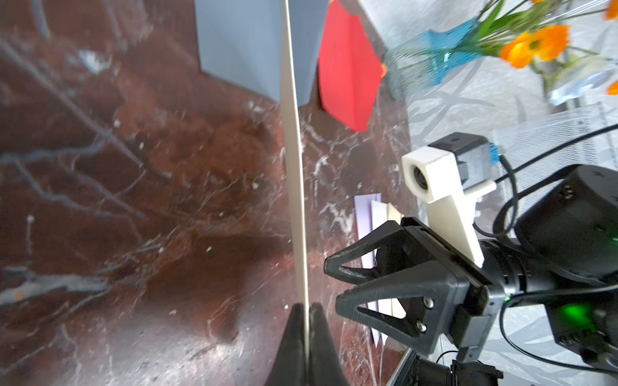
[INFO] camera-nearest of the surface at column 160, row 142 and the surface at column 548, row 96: The surface at column 160, row 142.
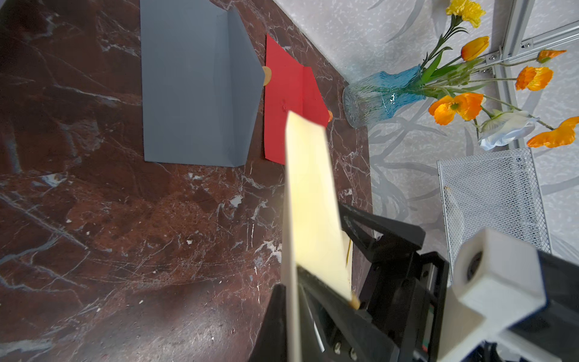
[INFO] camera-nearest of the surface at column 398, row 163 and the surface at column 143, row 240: The surface at column 143, row 240.
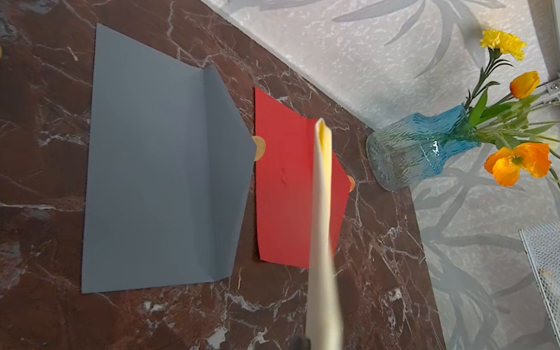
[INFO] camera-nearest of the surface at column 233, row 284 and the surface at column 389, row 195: The surface at column 233, row 284.
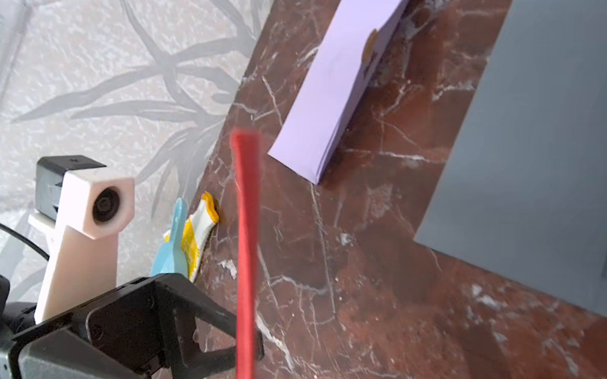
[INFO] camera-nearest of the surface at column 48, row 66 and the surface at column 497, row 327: The surface at column 497, row 327.
